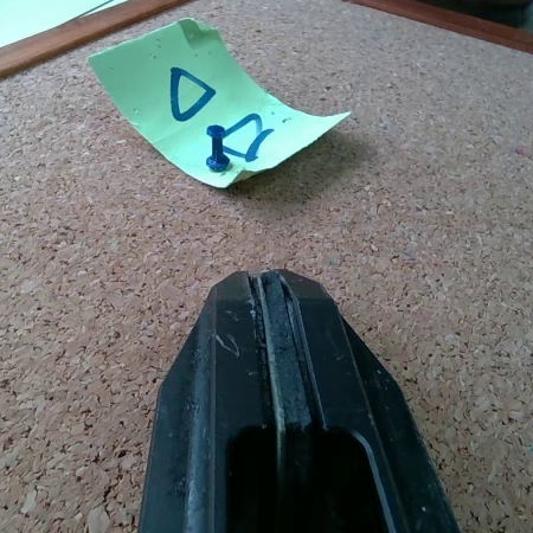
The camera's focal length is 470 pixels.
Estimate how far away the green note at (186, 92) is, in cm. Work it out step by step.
Real size ≈ 6.9 cm
Endpoints: (114, 46), (289, 157)
Size in the image = √((289 − 114)² + (157 − 46)²) = 207 px
Depth = focal length × real size / size in the image = 470 × 6.9 / 207 = 15.7 cm
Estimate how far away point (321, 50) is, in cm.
20.3
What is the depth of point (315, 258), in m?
0.121
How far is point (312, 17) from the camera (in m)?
0.228
